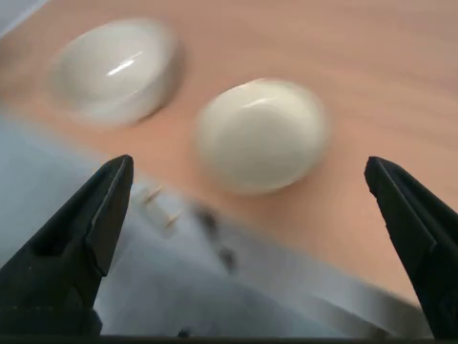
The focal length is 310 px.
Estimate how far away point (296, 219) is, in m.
0.304
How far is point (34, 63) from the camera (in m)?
0.528
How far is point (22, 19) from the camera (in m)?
0.603
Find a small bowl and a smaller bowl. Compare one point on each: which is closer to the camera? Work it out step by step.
Small bowl: at (262, 132), depth ≈ 36.1 cm
Smaller bowl: at (114, 73), depth ≈ 42.8 cm
Compare the depths: 36.1 < 42.8
Closer: small bowl
